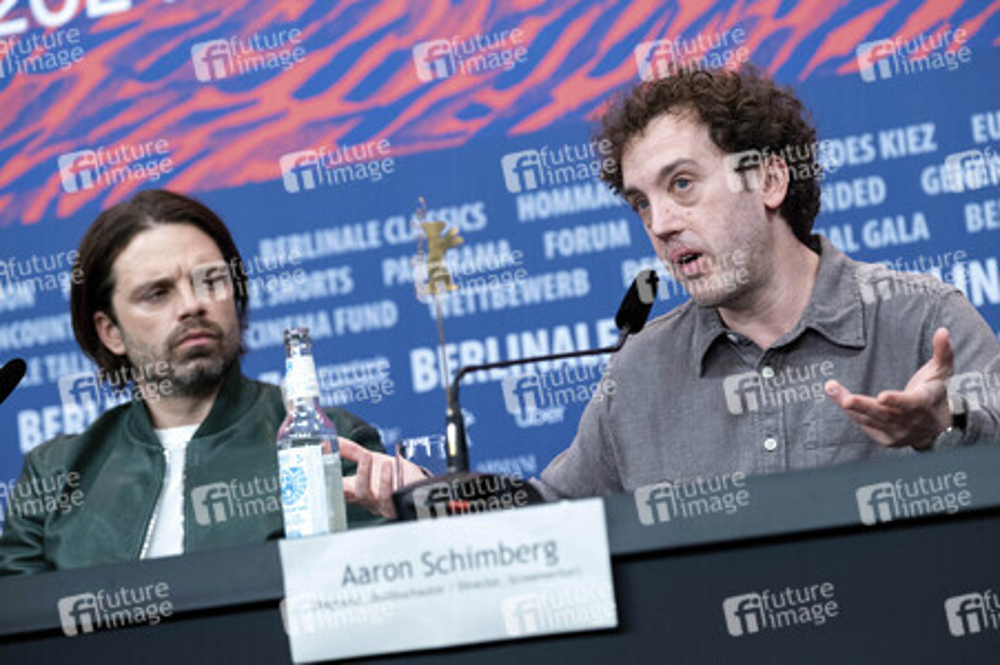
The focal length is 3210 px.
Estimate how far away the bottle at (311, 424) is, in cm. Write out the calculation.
Endpoints: (297, 328), (316, 535)
Real span ≈ 20.7 cm
Apparent span = √((316 − 297)² + (535 − 328)²) = 208 px
Depth = focal length × real span / apparent span = 3210 × 20.7 / 208 = 319.5 cm
